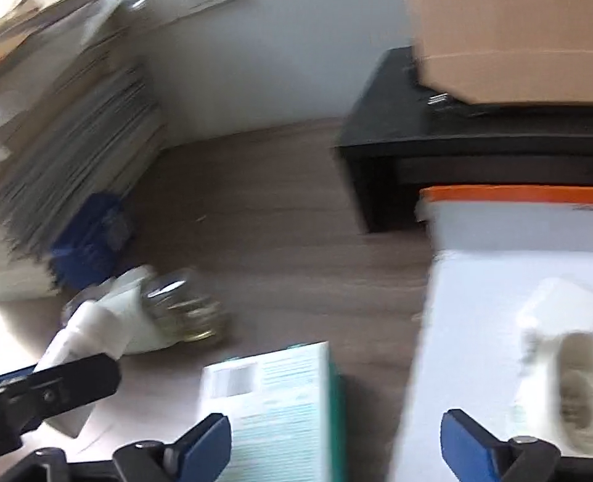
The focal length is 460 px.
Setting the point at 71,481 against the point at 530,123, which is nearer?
the point at 71,481

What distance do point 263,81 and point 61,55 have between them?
23.7cm

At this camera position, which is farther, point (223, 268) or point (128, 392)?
point (223, 268)

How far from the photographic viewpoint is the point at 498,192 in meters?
0.253

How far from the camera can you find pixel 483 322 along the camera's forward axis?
0.242 metres

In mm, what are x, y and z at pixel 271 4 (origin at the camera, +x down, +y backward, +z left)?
(-261, -458, 32)

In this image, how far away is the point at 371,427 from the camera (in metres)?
0.220

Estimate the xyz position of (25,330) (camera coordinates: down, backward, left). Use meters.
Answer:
(0.083, -0.422, 0.290)

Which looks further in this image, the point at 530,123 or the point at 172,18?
the point at 172,18

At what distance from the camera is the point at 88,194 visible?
18.96 inches

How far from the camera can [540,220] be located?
252 millimetres

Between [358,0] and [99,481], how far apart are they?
0.465 meters

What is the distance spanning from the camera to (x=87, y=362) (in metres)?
0.162

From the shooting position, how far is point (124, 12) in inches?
20.14

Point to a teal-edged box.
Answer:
(271, 431)

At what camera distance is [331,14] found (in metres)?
0.444

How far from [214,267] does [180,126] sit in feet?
1.038

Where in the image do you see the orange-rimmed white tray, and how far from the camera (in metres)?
[455, 258], 0.286 metres

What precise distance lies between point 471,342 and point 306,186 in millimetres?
230
